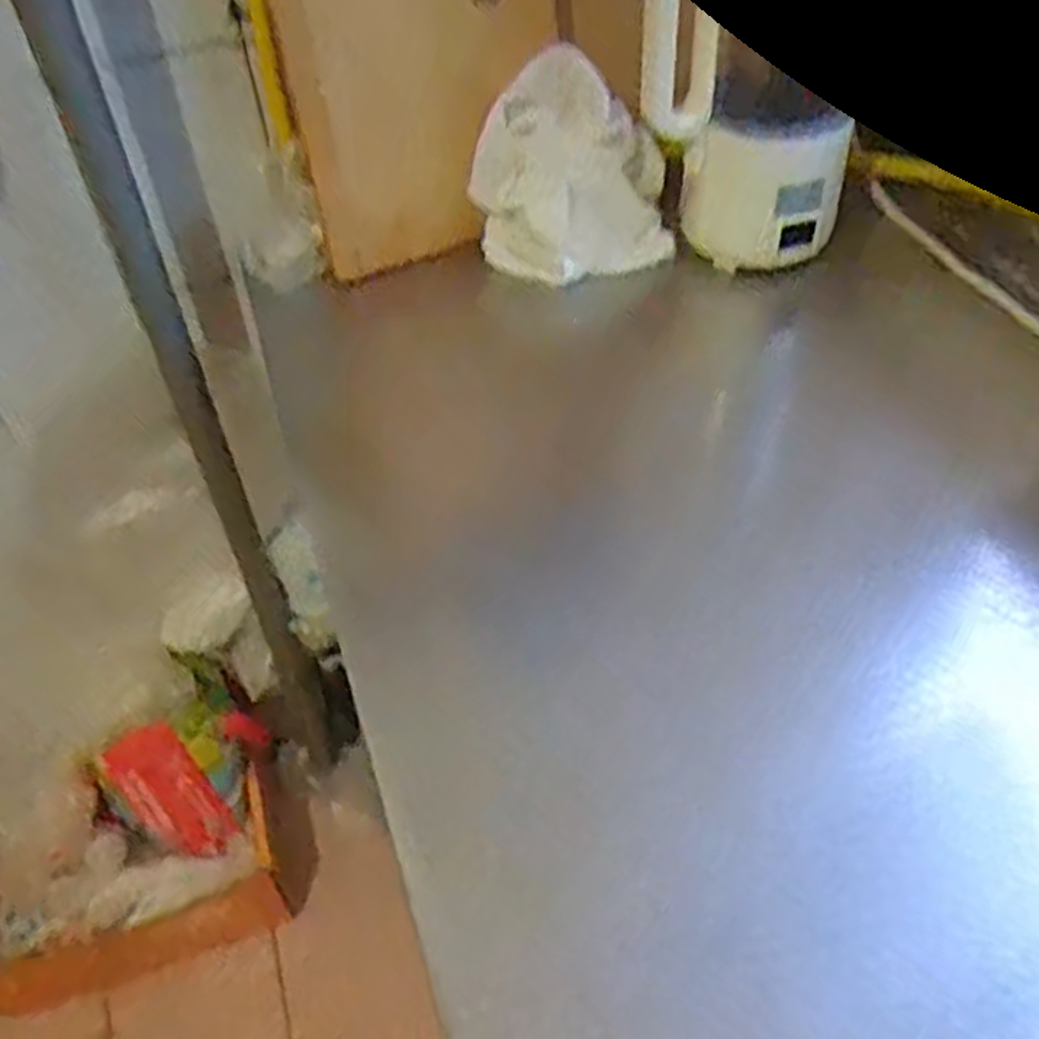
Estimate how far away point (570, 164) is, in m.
0.759
